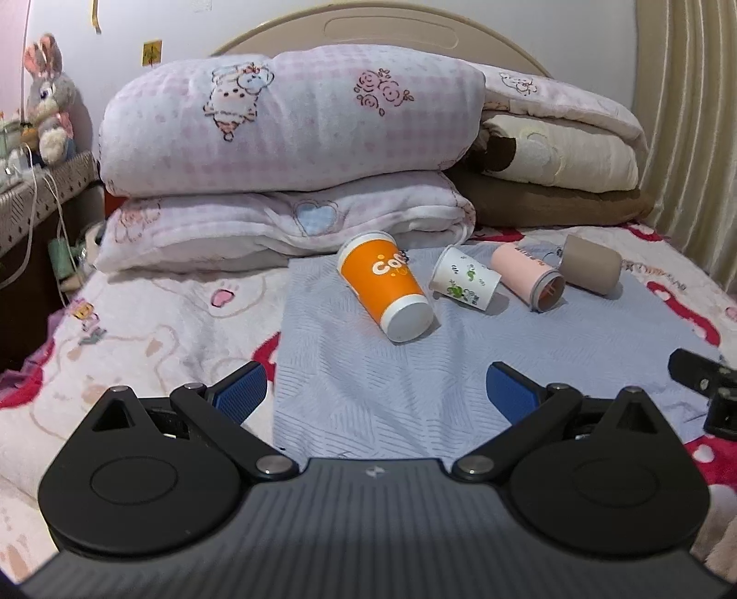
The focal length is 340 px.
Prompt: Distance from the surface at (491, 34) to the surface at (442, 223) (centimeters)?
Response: Roughly 78.1 centimeters.

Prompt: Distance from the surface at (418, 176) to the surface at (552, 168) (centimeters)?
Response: Roughly 33.1 centimeters.

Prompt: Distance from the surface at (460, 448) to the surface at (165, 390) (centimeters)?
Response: Roughly 28.2 centimeters.

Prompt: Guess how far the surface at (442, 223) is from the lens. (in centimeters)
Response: It's about 54.7 centimeters away.

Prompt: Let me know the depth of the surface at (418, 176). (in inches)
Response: 21.1 inches, roughly.

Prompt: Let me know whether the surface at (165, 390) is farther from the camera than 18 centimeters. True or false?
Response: True.

